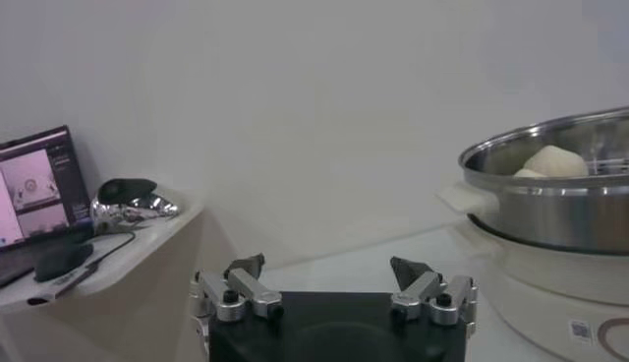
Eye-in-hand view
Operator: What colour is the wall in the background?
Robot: Pale grey or off-white
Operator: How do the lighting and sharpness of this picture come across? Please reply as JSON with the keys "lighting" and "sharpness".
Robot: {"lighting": "dim and even", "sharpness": "slightly soft"}
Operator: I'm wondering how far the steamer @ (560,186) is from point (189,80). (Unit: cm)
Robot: Estimated: 68.3 cm.
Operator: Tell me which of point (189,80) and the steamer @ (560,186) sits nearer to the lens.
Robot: The steamer @ (560,186) sits closer.
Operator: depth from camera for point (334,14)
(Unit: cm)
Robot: Point (334,14) sits about 65.8 cm away.
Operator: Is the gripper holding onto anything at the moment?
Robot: No, its jaws are open and aren't holding anything.
